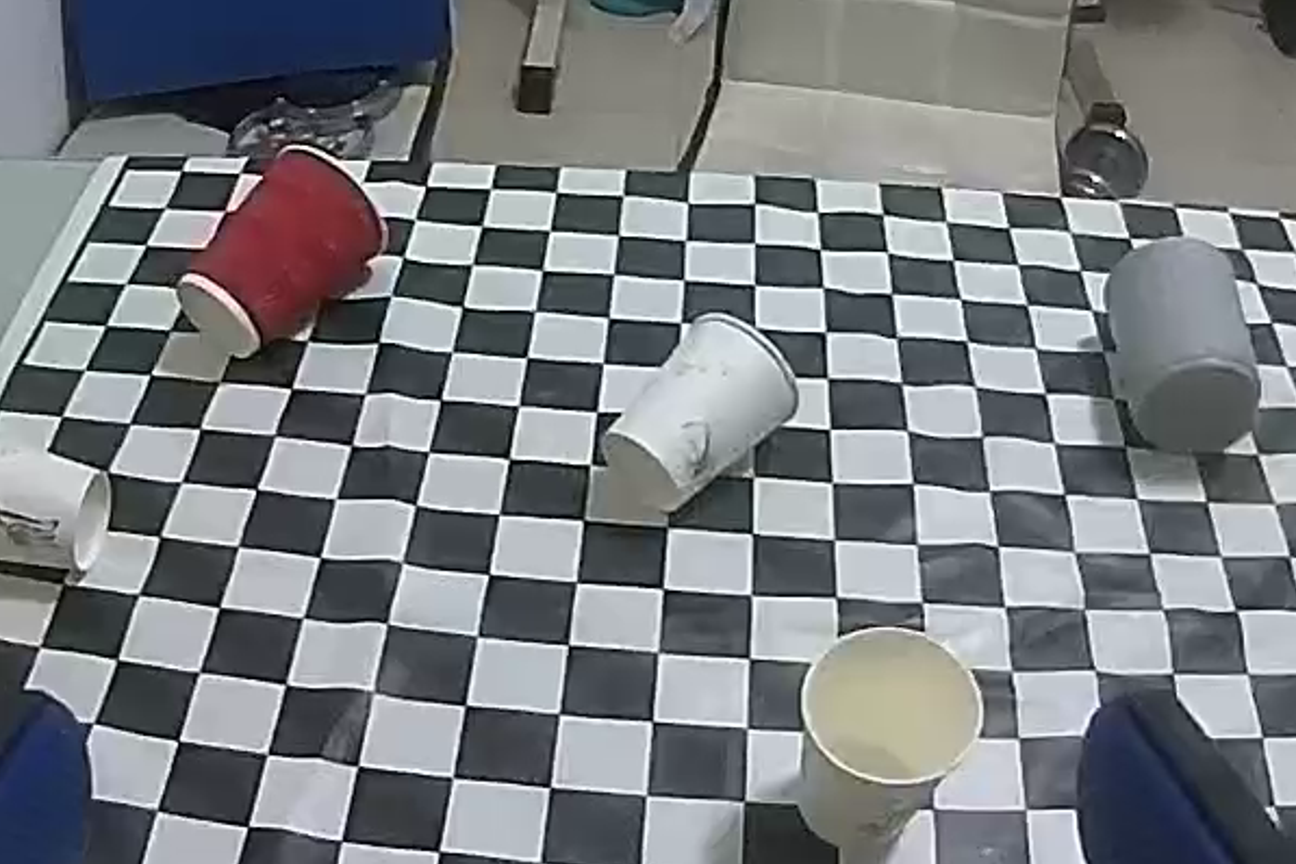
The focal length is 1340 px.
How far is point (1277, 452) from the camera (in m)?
0.723
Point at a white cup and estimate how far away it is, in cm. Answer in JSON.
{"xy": [732, 383], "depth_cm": 68.3}
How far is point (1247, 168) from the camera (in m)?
2.186
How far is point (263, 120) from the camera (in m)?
1.486
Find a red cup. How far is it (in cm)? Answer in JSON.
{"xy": [298, 246], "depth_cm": 76.8}
